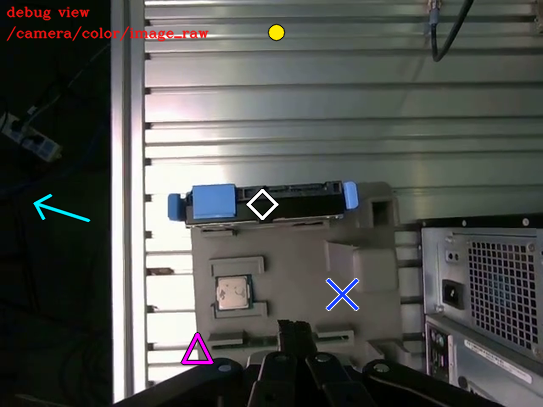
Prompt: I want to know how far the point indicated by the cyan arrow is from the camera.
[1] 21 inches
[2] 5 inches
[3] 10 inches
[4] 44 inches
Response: [4]

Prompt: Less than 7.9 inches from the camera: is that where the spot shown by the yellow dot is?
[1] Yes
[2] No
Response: [2]

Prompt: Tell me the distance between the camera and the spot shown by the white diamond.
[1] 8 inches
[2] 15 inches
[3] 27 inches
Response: [1]

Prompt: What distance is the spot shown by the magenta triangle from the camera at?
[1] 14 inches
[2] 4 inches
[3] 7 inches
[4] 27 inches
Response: [1]

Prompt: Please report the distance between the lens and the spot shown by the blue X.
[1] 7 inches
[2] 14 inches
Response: [2]

